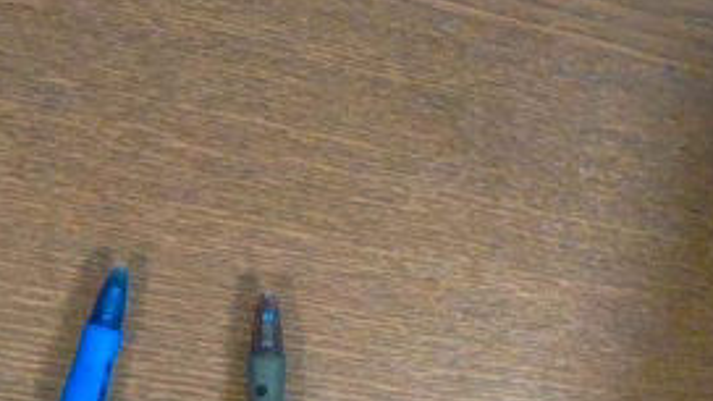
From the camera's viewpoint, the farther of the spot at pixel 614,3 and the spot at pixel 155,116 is the spot at pixel 614,3.
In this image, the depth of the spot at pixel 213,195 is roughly 24.2 cm.
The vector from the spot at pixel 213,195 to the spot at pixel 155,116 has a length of 2.8 cm.
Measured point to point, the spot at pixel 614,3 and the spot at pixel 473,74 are 5.1 cm apart.
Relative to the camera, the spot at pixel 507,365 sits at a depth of 25.6 cm.
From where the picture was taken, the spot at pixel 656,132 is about 27.8 cm away.
